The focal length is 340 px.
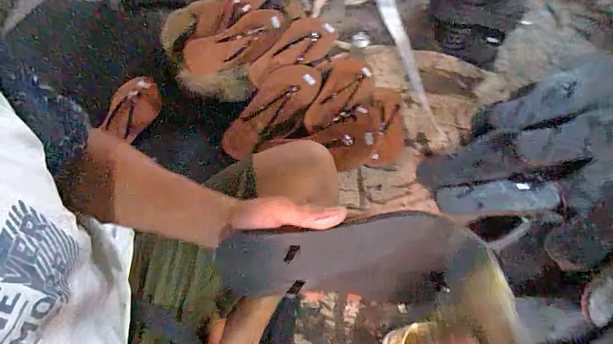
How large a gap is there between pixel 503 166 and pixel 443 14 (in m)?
0.469

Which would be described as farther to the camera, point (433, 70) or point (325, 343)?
point (433, 70)

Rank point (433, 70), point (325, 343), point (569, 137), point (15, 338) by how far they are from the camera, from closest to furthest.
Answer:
point (15, 338) < point (325, 343) < point (569, 137) < point (433, 70)

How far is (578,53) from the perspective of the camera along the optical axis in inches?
39.39

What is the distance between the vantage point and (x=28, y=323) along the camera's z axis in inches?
9.19

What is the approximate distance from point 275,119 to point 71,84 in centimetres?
46.3

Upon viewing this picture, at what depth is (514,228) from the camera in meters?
0.653

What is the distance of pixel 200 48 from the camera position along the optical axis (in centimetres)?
73.8

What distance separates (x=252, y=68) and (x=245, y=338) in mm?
540

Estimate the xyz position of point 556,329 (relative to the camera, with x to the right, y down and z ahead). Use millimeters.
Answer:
(426, 268, 585)

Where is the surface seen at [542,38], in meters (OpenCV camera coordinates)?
(0.681, -0.387, 0.993)

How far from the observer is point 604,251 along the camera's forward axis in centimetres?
59.5

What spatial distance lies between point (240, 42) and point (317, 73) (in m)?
0.173

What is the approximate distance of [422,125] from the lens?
0.819 m

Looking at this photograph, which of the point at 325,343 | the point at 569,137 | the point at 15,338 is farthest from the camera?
the point at 569,137

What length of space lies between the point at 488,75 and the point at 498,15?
0.166 metres

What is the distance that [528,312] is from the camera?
0.605 metres

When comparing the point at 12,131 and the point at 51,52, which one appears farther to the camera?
the point at 51,52

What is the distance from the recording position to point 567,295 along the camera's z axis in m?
0.590

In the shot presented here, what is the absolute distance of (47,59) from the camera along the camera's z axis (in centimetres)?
71.7

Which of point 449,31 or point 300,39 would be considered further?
point 449,31

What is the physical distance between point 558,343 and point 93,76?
3.406 ft

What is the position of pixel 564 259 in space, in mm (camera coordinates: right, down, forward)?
(456, 155, 608)
